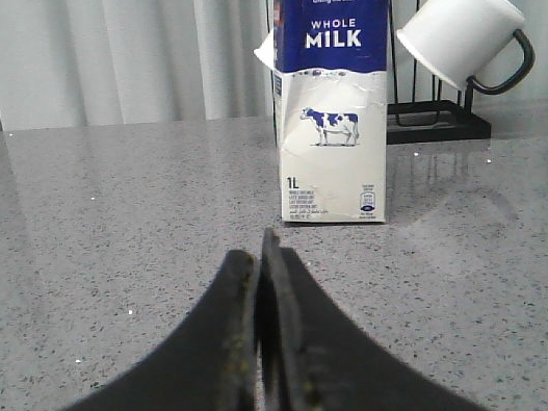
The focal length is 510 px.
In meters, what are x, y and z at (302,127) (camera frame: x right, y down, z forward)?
(0.019, -0.053, 0.344)

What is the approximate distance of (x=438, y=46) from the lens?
48.5 cm

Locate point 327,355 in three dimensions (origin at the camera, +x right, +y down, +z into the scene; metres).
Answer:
(0.007, 0.020, 0.071)

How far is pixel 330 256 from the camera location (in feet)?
1.099

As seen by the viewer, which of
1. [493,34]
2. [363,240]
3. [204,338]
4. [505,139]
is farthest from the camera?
[505,139]

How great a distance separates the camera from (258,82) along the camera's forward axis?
2.307 ft

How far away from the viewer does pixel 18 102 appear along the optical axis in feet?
2.291

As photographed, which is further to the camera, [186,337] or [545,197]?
[545,197]

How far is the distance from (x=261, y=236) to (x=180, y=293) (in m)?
0.082

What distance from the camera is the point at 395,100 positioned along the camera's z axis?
2.161 ft

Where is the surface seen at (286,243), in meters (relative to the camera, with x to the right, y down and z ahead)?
(0.009, 0.026, 0.354)

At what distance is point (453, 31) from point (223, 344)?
0.476 meters

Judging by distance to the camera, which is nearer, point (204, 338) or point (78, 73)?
point (204, 338)

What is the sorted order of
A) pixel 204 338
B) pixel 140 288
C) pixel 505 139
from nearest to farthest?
pixel 204 338 → pixel 140 288 → pixel 505 139

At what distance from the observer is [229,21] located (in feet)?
2.186

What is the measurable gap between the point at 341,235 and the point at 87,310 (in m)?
0.171

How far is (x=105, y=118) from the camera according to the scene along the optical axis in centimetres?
71.8

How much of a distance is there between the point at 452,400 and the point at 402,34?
500mm

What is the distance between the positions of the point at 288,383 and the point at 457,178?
409 millimetres

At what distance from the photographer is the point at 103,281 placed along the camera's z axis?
0.324 m

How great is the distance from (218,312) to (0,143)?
2.243 feet

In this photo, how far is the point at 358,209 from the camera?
366 millimetres

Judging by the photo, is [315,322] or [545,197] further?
[545,197]
